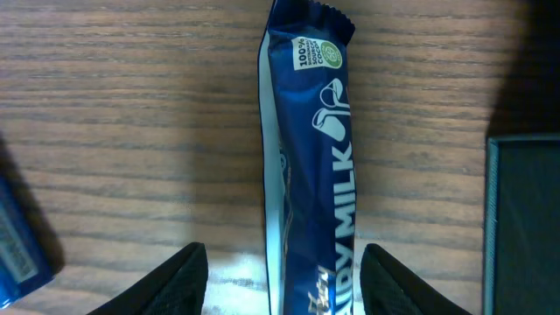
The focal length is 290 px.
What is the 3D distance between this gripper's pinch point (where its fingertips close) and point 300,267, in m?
0.010

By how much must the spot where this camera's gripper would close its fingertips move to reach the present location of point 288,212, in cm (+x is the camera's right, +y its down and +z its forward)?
(0.3, -1.3, 1.1)

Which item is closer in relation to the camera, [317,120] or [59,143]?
[317,120]

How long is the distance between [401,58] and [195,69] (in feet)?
0.282

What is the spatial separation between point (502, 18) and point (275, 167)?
0.371 ft

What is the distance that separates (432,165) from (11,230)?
17.4 centimetres

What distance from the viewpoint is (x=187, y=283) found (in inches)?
3.09

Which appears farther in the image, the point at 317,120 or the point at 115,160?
the point at 115,160

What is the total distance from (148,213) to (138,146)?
2.9 cm

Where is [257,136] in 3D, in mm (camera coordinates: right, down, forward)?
(-10, -9, 120)

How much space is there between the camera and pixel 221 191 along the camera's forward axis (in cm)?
12.1

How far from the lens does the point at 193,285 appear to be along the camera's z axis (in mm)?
84

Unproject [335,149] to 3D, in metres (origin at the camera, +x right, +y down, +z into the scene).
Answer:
(0.017, -0.003, 0.093)

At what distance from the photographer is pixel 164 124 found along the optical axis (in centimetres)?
12.0

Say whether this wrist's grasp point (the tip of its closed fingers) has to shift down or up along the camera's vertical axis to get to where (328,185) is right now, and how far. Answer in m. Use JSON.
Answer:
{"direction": "up", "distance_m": 0.025}

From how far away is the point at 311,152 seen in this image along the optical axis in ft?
0.309

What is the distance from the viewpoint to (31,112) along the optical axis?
12.0 cm

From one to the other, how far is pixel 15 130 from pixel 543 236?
22.6cm

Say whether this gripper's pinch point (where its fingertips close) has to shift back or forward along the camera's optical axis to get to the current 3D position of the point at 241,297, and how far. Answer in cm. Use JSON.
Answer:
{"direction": "forward", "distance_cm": 2.9}

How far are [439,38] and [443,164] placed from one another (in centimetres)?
5.3

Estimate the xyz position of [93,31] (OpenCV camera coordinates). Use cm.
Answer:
(-7.9, -5.3, 11.8)

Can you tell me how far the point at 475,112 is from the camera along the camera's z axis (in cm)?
12.0

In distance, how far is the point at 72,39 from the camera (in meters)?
0.118

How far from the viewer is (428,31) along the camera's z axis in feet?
0.385
